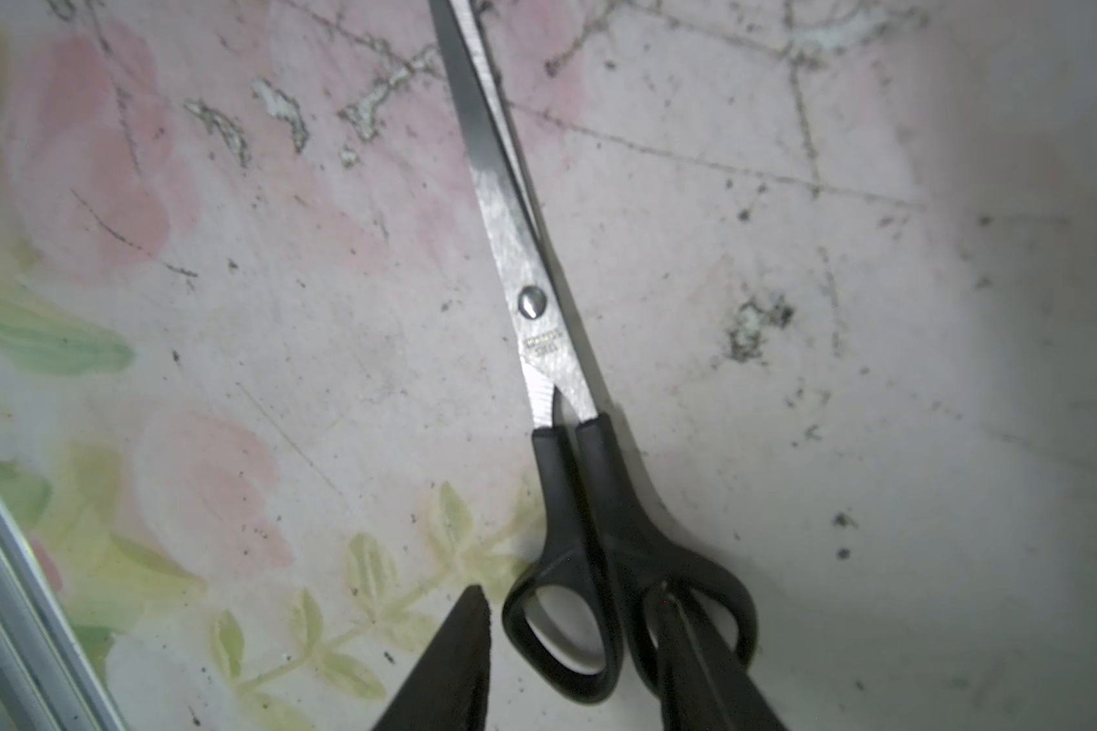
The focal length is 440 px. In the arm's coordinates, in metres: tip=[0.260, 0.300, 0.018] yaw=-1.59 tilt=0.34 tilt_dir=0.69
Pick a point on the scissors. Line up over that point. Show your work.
Scissors: pixel (607, 556)
Going straight down, the gripper lands at: (574, 597)
Error right in the image ≈ 0.008 m
Error up in the image ≈ 0.011 m
Image right, in the arm's axes = (cos(yaw), sin(yaw)) = (cos(-1.59), sin(-1.59)) = (-0.019, -1.000)
Image up, in the arm's axes = (-sin(yaw), cos(yaw)) = (1.000, -0.019)
Move = error right × image right + error up × image up = 0.008 × (-0.019, -1.000) + 0.011 × (1.000, -0.019) = (0.011, -0.008) m
Goal = tip + move = (0.260, 0.300) + (0.011, -0.008) = (0.271, 0.292) m
Length of the move = √(0.011² + (-0.008)²) = 0.014 m
Lined up before the move (within 0.02 m)? 0.014 < 0.02, so yes
